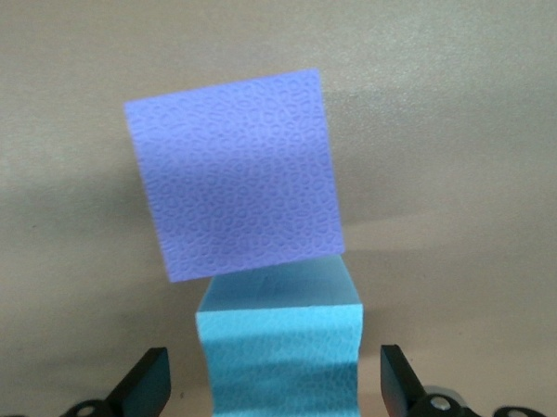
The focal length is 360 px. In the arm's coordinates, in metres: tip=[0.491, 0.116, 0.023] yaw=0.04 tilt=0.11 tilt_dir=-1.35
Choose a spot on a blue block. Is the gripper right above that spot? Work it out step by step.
Blue block: at (283, 371)
Spot straight below the gripper: (275, 354)
Error right in the image: about 0.005 m
Error up in the image: about 0.017 m (measured parallel to the ground, though from here the point appears below the landing spot)
Image right, in the arm's axes = (cos(yaw), sin(yaw)) = (cos(0.04), sin(0.04)) = (0.999, 0.040)
Image up, in the arm's axes = (-sin(yaw), cos(yaw)) = (-0.040, 0.999)
Move = error right * image right + error up * image up = 0.005 * (0.999, 0.040) + 0.017 * (-0.040, 0.999) = (0.004, 0.017) m
Goal = tip + move = (0.491, 0.116) + (0.004, 0.017) = (0.495, 0.133) m
Length of the move = sqrt(0.004^2 + 0.017^2) = 0.017 m
Lined up (within 0.02 m)? 0.017 < 0.02, so yes
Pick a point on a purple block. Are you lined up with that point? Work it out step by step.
Purple block: at (239, 171)
Spot straight below the gripper: (275, 354)
Error right in the image: about -0.007 m
Error up in the image: about 0.086 m
Image right, in the arm's axes = (cos(yaw), sin(yaw)) = (cos(0.04), sin(0.04)) = (0.999, 0.040)
Image up, in the arm's axes = (-sin(yaw), cos(yaw)) = (-0.040, 0.999)
Move = error right * image right + error up * image up = -0.007 * (0.999, 0.040) + 0.086 * (-0.040, 0.999) = (-0.010, 0.086) m
Goal = tip + move = (0.491, 0.116) + (-0.010, 0.086) = (0.481, 0.202) m
Length of the move = sqrt((-0.010)^2 + 0.086^2) = 0.087 m
Lined up (within 0.02 m)? 0.087 >= 0.02, so no
